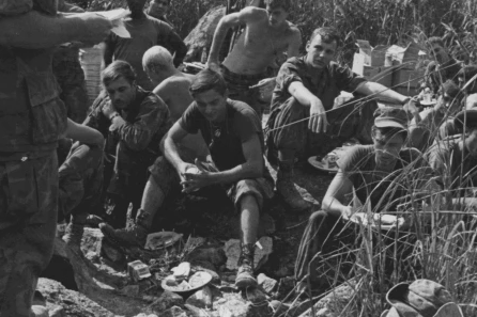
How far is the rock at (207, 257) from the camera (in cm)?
611.7
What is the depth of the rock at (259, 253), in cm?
611.3
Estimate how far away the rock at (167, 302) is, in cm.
533.6
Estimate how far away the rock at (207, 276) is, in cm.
574.6
